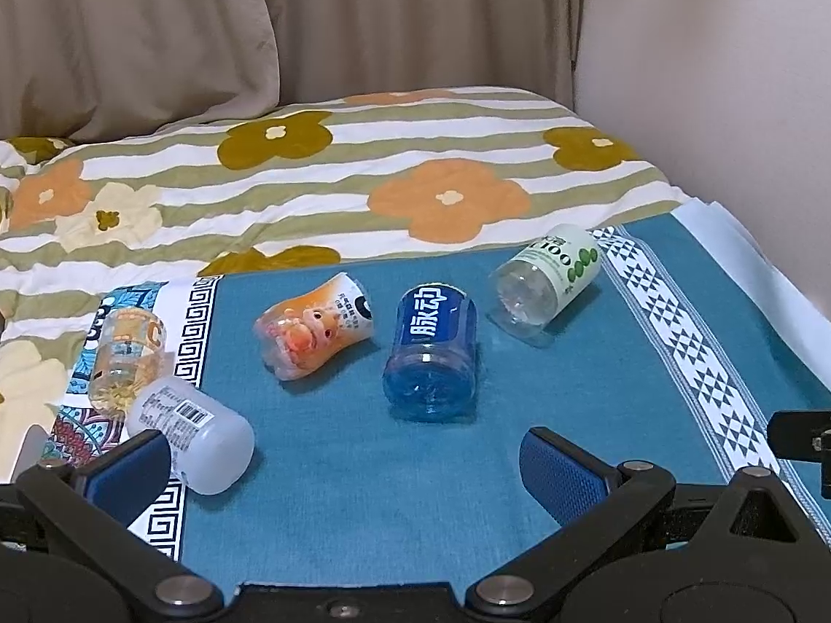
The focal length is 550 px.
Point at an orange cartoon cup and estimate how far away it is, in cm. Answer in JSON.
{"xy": [309, 328], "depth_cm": 40.2}
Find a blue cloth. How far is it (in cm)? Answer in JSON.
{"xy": [349, 492], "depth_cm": 35.1}
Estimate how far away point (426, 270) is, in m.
0.527
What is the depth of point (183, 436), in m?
0.328
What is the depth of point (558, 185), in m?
0.960
